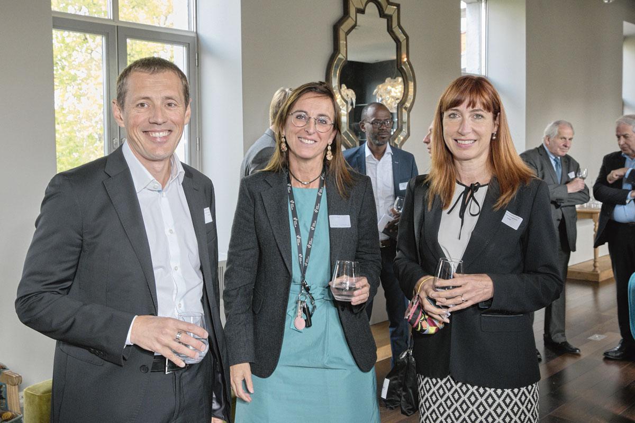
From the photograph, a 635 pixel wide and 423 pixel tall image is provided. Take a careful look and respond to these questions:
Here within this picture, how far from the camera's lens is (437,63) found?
6465 mm

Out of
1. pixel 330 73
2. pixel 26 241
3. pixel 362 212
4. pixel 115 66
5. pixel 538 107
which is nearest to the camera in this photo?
pixel 362 212

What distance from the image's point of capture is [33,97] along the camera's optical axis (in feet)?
11.4

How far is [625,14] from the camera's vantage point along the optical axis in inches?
403

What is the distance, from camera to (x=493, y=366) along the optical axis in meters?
1.92

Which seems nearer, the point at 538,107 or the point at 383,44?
the point at 383,44

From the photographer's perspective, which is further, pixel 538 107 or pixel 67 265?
pixel 538 107

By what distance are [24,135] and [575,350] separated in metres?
4.54

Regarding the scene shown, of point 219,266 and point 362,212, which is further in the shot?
point 219,266

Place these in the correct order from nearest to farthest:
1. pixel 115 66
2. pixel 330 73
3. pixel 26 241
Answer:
pixel 26 241, pixel 115 66, pixel 330 73

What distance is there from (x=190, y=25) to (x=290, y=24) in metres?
0.81

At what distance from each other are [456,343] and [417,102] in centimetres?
456

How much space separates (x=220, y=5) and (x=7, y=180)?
83.9 inches

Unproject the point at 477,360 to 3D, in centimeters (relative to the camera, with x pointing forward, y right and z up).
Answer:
(194, 52, -49)

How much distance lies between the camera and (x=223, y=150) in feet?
15.4

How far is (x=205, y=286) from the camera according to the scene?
171 cm

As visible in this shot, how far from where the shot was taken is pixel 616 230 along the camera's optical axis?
199 inches

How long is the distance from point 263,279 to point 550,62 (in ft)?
25.6

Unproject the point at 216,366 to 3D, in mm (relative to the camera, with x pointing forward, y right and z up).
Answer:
(1767, -301, -462)

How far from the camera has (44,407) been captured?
2650mm

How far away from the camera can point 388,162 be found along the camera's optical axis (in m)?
4.36

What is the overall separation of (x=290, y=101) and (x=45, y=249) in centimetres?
99

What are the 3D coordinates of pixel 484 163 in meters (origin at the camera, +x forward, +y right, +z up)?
(2.08, 0.59, 0.17)
